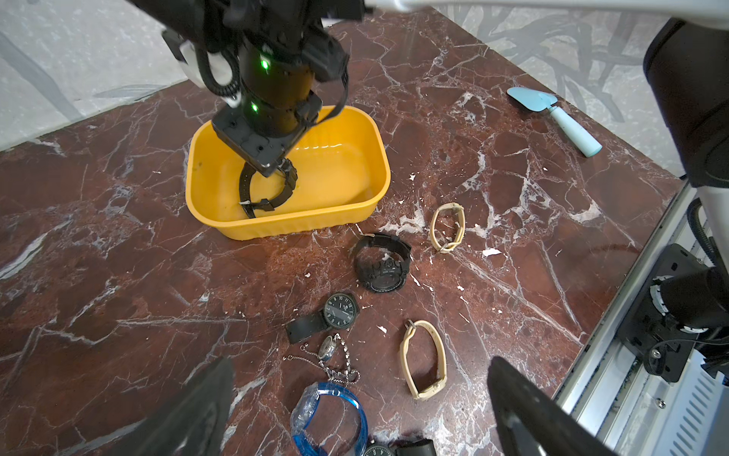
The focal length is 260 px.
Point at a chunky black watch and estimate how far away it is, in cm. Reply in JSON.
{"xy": [383, 277], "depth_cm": 30.3}
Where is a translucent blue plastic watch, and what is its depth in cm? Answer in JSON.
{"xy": [325, 388], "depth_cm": 25.6}
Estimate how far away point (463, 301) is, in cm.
33.6
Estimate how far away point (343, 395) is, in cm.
25.4
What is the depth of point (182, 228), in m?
0.343
